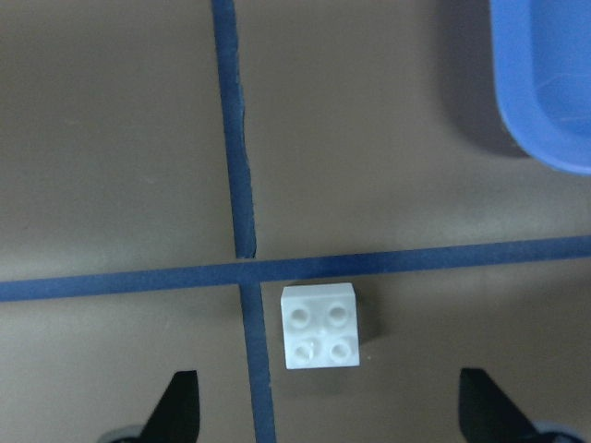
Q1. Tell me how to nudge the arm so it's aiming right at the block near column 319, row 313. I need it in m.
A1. Left by 0.003 meters, up by 0.016 meters

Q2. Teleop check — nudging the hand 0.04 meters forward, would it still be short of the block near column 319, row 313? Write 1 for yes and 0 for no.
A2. 0

